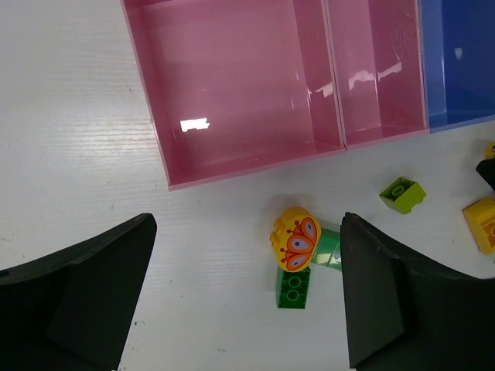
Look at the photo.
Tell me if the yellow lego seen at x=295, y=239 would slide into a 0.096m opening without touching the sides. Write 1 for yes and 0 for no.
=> 1
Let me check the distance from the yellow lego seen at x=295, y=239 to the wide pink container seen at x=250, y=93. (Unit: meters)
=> 0.154
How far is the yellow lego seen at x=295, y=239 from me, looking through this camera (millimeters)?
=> 308
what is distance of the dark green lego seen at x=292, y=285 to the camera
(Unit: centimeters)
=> 33.0
